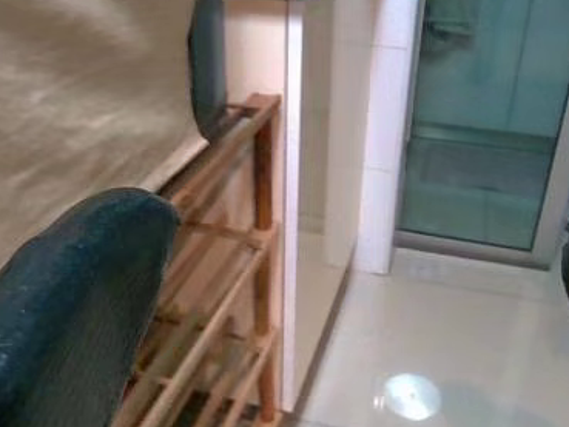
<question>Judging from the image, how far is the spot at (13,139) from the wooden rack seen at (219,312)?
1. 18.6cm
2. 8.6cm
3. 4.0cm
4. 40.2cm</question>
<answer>4</answer>
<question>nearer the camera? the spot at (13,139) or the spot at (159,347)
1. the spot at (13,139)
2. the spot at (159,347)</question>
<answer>1</answer>
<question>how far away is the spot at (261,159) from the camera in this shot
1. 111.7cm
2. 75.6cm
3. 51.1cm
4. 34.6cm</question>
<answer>2</answer>
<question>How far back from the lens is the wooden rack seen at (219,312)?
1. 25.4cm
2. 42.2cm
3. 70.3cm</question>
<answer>3</answer>
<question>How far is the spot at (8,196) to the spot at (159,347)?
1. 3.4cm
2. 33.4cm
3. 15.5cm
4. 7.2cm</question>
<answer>2</answer>
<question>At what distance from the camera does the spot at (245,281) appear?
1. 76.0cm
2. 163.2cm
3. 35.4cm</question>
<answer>1</answer>
